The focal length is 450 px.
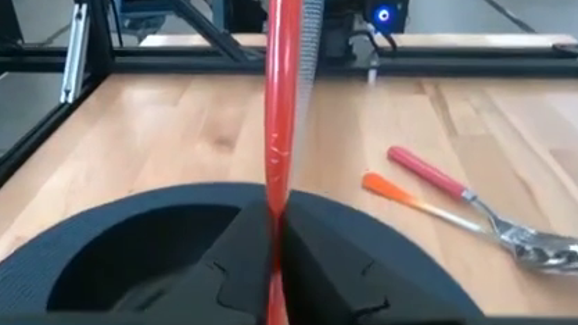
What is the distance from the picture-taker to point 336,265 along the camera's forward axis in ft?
0.244

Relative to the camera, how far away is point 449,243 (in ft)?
1.326

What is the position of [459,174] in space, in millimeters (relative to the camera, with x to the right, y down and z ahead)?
(175, 12, 497)

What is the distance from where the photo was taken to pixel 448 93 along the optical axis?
2.200ft

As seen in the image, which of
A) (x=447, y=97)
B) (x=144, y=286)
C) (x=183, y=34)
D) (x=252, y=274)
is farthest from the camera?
(x=183, y=34)

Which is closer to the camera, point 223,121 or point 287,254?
point 287,254

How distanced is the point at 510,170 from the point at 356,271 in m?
0.482

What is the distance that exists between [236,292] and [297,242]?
26 mm

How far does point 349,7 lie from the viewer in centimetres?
61.4

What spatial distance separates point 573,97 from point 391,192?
354mm

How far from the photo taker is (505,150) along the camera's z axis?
535 mm

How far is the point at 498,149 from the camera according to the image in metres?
0.538

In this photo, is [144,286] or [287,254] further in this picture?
[144,286]

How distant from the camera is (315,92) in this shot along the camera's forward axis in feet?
2.221

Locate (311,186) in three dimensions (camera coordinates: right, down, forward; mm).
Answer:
(21, 25, 474)

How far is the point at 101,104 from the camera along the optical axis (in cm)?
65.1

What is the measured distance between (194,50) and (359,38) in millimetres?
277

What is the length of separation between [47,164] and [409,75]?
0.535 metres

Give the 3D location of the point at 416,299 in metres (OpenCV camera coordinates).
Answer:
(0.017, 0.019, 0.065)

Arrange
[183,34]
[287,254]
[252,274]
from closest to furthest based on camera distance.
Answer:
[252,274], [287,254], [183,34]

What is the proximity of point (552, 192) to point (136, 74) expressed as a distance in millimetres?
609

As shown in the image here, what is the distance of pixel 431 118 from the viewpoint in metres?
0.603
